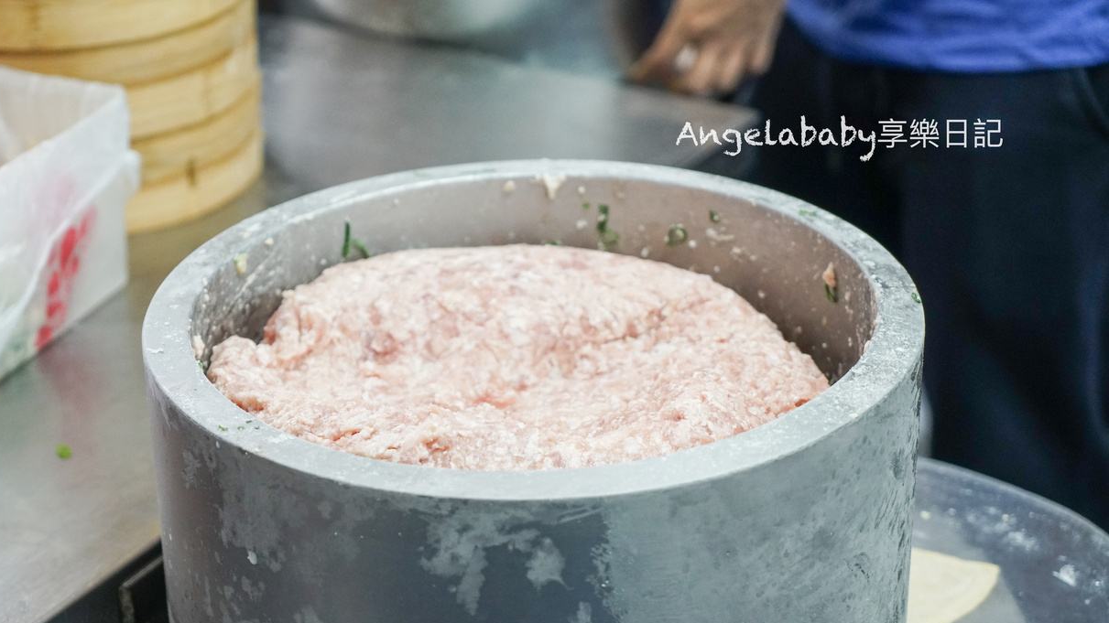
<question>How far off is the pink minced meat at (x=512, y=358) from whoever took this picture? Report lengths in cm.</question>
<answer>Roughly 87.2 centimeters.</answer>
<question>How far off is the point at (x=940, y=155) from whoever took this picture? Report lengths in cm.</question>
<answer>Roughly 130.9 centimeters.</answer>
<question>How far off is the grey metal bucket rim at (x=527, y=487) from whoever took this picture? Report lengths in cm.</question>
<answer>Roughly 71.1 centimeters.</answer>
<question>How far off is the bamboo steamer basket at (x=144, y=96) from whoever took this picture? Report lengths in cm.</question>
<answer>Roughly 114.8 centimeters.</answer>
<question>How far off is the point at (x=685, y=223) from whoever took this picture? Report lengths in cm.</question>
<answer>Roughly 93.3 centimeters.</answer>
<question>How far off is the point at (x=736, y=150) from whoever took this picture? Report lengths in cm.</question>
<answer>Roughly 130.7 centimeters.</answer>
